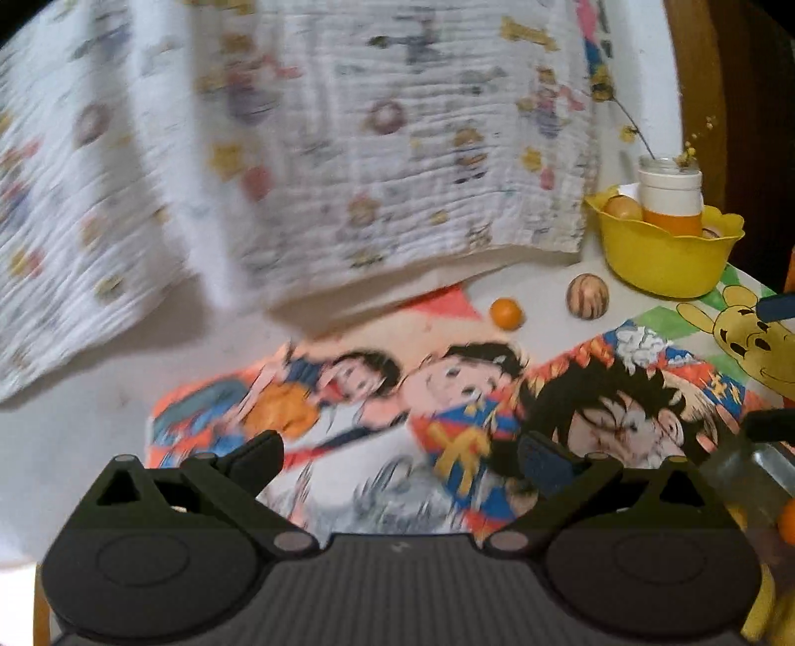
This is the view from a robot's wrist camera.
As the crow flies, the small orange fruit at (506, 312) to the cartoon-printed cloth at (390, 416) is 157 millimeters.
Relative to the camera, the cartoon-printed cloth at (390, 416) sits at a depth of 297 millimeters.
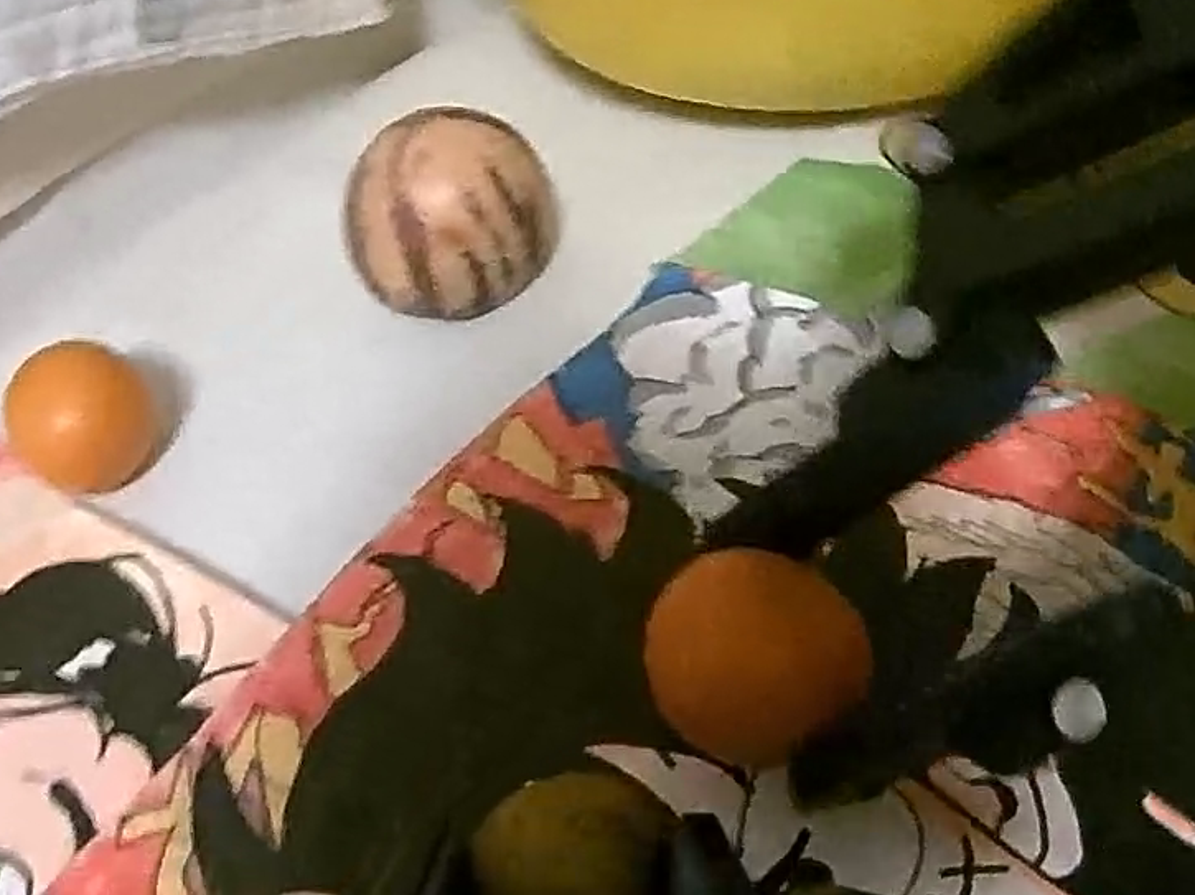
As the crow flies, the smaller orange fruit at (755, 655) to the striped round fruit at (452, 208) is 138 millimeters.
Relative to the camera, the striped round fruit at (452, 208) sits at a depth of 259 millimeters.
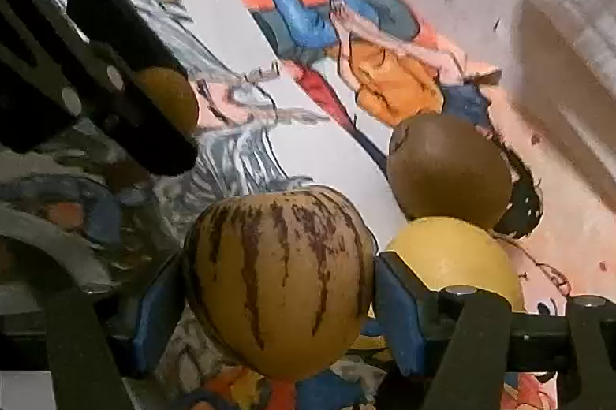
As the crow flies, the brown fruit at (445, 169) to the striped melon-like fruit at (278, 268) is 152 millimeters.
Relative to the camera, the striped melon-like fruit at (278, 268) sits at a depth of 121 millimeters.
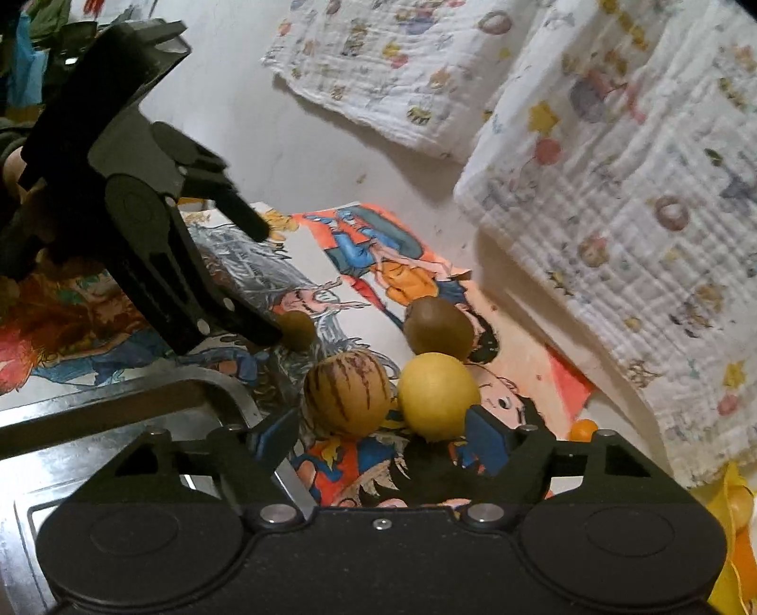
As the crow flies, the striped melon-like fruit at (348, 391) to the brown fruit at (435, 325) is 113 millimeters.
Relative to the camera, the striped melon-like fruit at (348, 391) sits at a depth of 192 millimeters.
